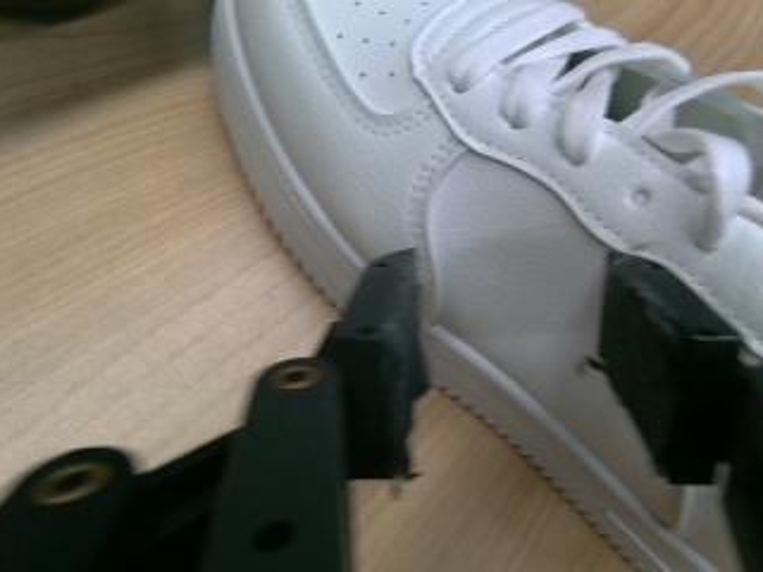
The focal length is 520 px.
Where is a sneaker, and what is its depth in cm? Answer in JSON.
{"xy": [461, 129], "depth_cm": 12.0}
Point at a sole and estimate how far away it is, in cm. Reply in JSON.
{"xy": [468, 377], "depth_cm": 14.4}
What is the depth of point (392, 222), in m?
0.129
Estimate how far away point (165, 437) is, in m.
0.132
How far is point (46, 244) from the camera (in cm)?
13.7
